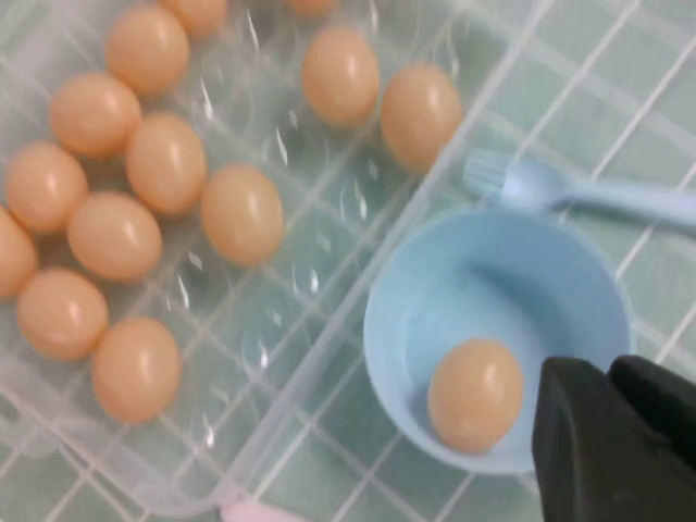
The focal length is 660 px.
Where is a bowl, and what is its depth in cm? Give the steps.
Location: (495, 250)
Endpoints: (404, 434), (571, 227)
Span in the image = sqrt((571 - 404)^2 + (434 - 227)^2) = 266 px
Real span: about 12.6 cm
Depth = focal length * real span / span in the image = 660 * 12.6 / 266 = 31.3 cm
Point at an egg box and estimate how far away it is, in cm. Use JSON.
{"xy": [285, 359], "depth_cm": 36.8}
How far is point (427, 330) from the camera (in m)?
0.361
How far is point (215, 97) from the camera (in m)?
0.416
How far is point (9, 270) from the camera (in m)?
0.361
